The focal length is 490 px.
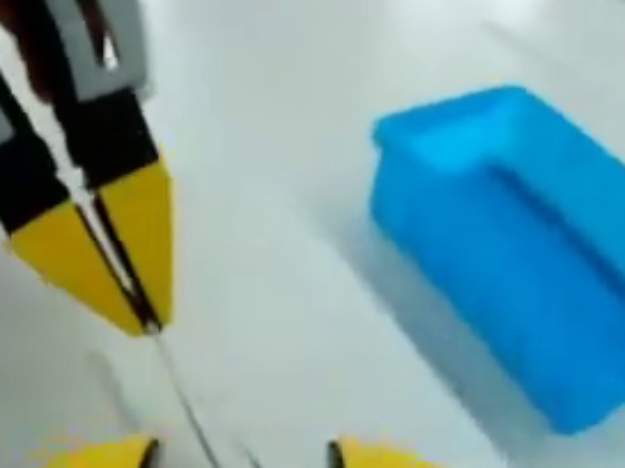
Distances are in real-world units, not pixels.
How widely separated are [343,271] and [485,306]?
0.226 feet

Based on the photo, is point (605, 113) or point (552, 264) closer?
point (552, 264)

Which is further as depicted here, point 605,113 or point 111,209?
point 605,113

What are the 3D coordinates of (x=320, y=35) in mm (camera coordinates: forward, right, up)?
(417, 11, 179)

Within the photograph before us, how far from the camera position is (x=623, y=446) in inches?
6.89

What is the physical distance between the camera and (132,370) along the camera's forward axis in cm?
18.2

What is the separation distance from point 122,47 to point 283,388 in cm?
13.7

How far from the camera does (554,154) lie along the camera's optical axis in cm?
25.9

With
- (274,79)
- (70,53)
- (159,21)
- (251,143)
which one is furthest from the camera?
(159,21)

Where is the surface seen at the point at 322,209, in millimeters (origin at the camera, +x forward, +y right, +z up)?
(258, 6, 13)

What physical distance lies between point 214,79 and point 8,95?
0.24 m

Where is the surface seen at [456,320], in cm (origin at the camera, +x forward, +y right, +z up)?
(21.8, 6.7, -4.0)

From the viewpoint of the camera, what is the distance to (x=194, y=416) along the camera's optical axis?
6.80 inches

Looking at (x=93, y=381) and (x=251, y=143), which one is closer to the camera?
(x=93, y=381)

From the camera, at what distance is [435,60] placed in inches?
15.93

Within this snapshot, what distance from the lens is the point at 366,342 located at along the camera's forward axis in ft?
0.67

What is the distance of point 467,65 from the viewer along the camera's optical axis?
16.01 inches

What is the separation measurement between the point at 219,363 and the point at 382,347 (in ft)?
0.23

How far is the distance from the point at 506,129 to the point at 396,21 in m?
0.24

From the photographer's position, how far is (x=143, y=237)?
0.13 m

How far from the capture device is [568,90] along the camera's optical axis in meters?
0.40

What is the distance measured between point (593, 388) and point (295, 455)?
0.12 metres

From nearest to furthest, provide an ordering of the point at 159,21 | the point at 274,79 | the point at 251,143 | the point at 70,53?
the point at 70,53, the point at 251,143, the point at 274,79, the point at 159,21
